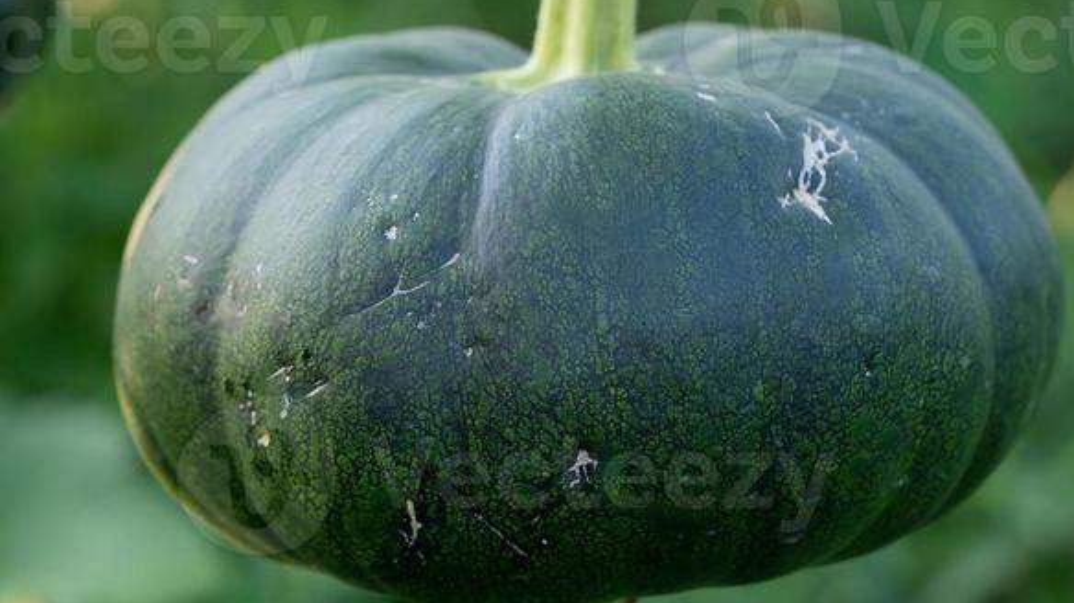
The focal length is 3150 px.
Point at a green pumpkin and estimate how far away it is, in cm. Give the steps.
Location: (582, 313)
Edge pixels: (118, 335), (1060, 291)
Size in pixels = √((1060 - 118)² + (335 - 291)²) = 943 px
True size ≈ 19.3 cm
Depth = focal length × true size / size in pixels = 3150 × 19.3 / 943 = 64.5 cm
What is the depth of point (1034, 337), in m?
0.695
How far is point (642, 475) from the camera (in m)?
0.626
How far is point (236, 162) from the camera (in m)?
0.685
